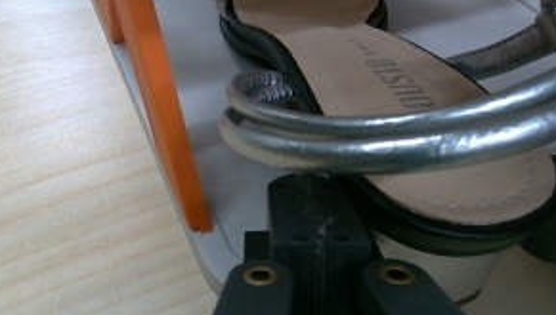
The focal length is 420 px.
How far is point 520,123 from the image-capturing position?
73 mm

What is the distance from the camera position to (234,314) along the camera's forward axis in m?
0.060

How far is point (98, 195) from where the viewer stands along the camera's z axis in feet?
0.498

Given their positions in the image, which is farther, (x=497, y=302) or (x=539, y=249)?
(x=497, y=302)

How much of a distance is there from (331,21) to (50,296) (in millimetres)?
161

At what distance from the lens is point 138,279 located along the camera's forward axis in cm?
13.3

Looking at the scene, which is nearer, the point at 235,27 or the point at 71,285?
the point at 71,285

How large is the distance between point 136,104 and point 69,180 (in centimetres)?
4.3

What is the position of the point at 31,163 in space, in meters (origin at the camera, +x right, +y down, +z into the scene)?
(-0.096, 0.002, 0.158)

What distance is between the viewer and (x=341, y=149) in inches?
2.78

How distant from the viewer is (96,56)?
0.204 m

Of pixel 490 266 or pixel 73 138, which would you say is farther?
pixel 73 138

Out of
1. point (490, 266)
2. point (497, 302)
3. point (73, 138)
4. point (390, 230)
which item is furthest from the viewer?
point (73, 138)

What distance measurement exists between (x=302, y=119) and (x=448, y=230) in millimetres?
37

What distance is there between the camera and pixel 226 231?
0.133 meters

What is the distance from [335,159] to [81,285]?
102 millimetres

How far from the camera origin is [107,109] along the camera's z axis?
0.595 ft

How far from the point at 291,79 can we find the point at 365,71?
0.070ft

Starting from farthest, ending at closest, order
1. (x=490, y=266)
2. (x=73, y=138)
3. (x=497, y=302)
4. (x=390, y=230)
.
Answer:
(x=73, y=138), (x=497, y=302), (x=490, y=266), (x=390, y=230)

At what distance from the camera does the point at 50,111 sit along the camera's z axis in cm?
17.7

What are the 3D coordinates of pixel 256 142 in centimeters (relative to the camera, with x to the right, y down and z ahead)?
(-0.4, -0.3, 7.7)

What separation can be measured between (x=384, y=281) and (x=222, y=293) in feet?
0.088

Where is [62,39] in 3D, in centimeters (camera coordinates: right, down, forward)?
(-11.0, -6.0, 21.1)
